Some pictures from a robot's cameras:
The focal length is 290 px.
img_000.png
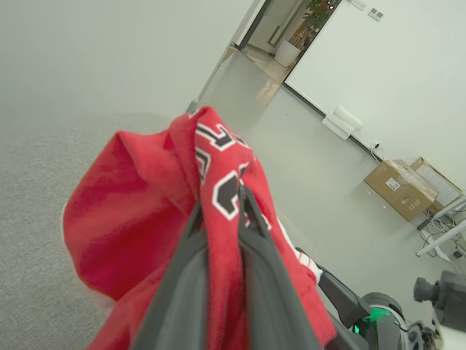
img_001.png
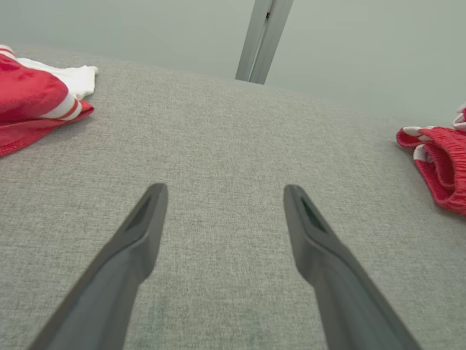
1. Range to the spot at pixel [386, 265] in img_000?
1.80m
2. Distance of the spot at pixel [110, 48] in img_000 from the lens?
0.72m
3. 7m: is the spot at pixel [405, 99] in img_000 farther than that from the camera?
no
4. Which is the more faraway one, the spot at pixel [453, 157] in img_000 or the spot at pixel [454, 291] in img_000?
the spot at pixel [453, 157] in img_000
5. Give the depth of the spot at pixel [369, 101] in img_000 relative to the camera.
3.28m
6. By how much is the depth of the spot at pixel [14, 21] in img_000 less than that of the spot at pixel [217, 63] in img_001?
0.16m
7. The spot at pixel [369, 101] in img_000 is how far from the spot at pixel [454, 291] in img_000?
3.48m
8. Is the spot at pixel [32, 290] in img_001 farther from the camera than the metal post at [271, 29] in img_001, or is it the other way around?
the metal post at [271, 29] in img_001
